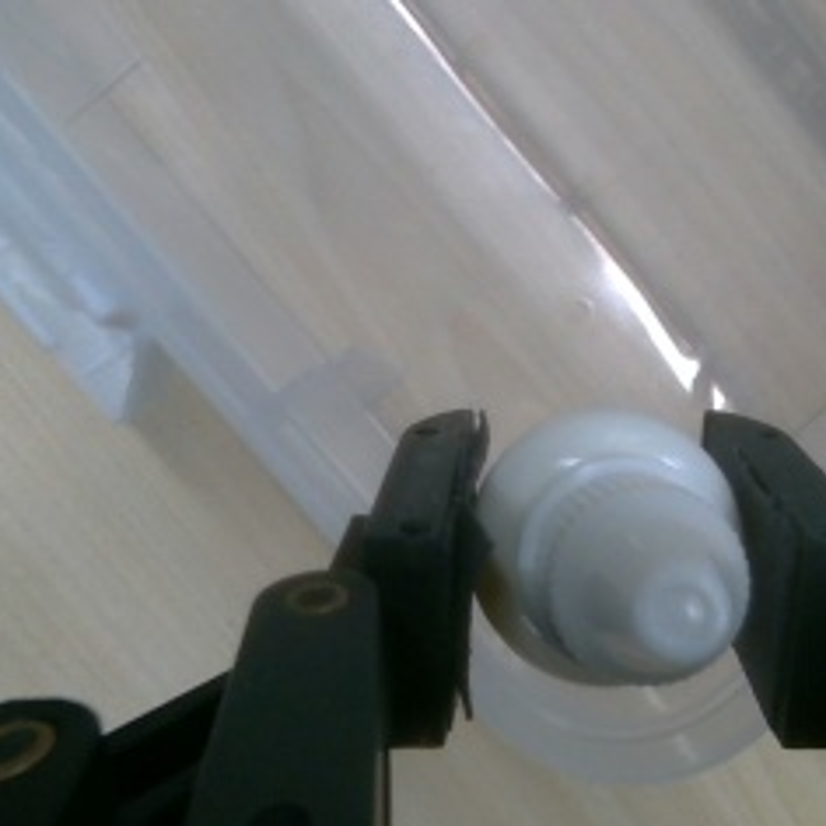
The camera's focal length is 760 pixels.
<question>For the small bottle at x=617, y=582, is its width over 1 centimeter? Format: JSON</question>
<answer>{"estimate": true}</answer>
